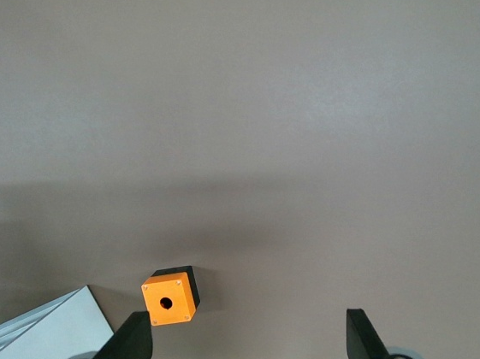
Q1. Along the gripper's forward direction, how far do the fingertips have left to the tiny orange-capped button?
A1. About 15.0 inches.

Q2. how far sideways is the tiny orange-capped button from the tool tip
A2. Left: 6.1 inches.

